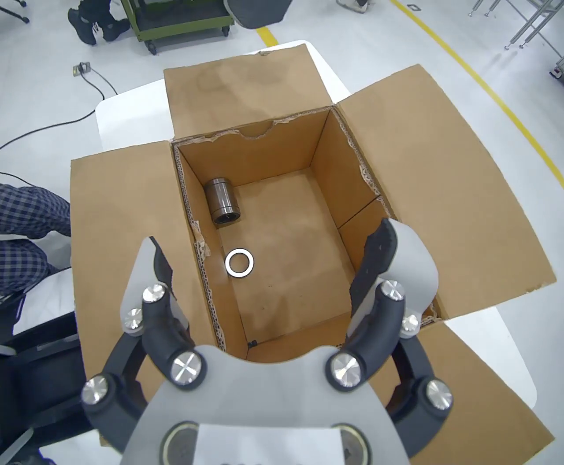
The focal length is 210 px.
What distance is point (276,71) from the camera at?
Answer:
~30.1 centimetres
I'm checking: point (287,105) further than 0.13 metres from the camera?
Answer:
Yes
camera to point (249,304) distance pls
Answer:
~35.5 centimetres
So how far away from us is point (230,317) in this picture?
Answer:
~27.6 centimetres
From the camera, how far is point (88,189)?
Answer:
~23.1 centimetres
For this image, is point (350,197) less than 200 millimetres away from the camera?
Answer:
No
